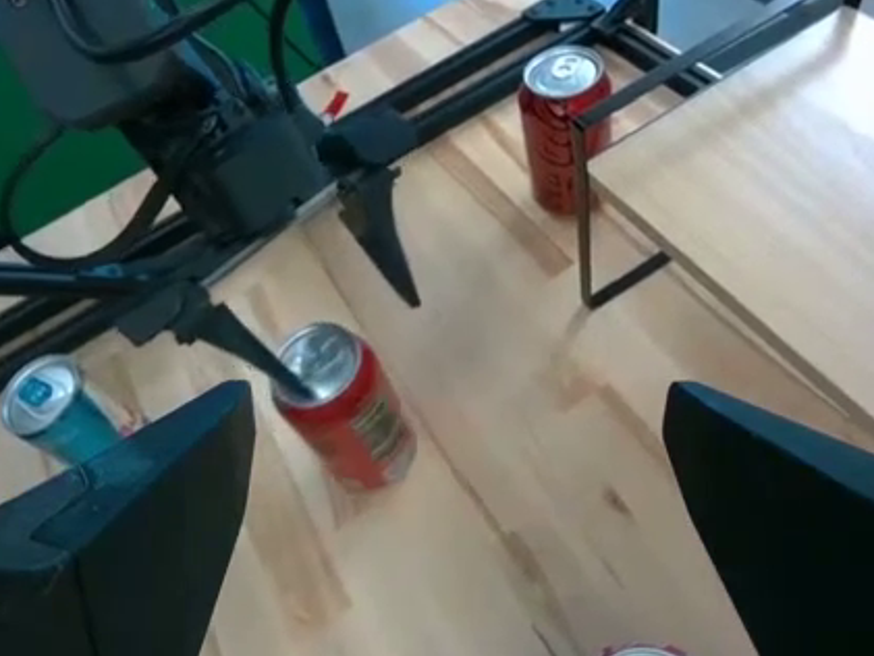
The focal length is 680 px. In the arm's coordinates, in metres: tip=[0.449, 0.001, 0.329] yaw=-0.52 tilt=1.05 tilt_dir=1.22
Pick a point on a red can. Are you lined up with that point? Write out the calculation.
Red can: pixel (567, 82)
Spot straight below the gripper: below the image
Error right in the image ≈ 0.040 m
Error up in the image ≈ 0.353 m
Image right, in the arm's axes = (cos(yaw), sin(yaw)) = (cos(-0.52), sin(-0.52)) = (0.868, -0.497)
Image up, in the arm's axes = (-sin(yaw), cos(yaw)) = (0.497, 0.868)
Move = error right · image right + error up · image up = 0.040 · (0.868, -0.497) + 0.353 · (0.497, 0.868) = (0.210, 0.287) m
Target = tip + move = (0.449, 0.001) + (0.210, 0.287) = (0.659, 0.288) m
Length of the move = √(0.210² + 0.287²) = 0.356 m
Lined up (within 0.02 m)? 0.356 ≥ 0.02, so no
